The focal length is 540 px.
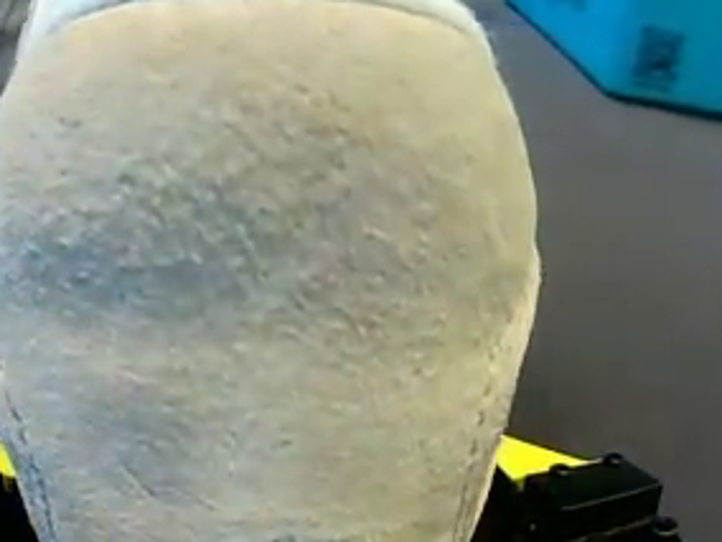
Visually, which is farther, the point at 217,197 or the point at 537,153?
the point at 537,153

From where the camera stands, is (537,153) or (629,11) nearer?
(537,153)

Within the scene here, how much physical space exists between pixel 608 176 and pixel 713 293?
0.097 metres

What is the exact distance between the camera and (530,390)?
16.2 cm

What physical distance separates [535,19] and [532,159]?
1.125 ft

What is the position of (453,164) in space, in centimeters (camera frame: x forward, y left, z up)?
(5.4, -1.0, 1.1)

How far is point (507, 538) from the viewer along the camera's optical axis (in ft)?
0.271

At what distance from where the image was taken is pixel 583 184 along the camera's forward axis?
0.265 metres

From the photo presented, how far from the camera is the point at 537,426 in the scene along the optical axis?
151 mm

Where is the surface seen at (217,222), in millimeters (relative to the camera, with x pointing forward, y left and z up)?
(49, 13, 5)

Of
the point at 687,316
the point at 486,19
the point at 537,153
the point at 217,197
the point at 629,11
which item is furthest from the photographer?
the point at 486,19

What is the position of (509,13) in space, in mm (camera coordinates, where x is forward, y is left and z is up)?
(585, -193, 306)

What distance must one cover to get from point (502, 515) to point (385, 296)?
56 mm

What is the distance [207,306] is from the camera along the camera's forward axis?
0.051 metres

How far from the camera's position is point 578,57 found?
1.391 ft

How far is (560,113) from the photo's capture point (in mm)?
340

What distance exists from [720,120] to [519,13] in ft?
0.993

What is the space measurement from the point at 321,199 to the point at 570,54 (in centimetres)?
47.8

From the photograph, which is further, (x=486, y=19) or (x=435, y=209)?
(x=486, y=19)

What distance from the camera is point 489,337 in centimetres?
6.0

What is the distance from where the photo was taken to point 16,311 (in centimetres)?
5.0

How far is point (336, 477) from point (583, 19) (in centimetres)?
47.1

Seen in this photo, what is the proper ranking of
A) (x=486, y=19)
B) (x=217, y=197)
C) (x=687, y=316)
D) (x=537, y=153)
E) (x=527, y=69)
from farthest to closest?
(x=486, y=19) > (x=527, y=69) > (x=537, y=153) > (x=687, y=316) > (x=217, y=197)
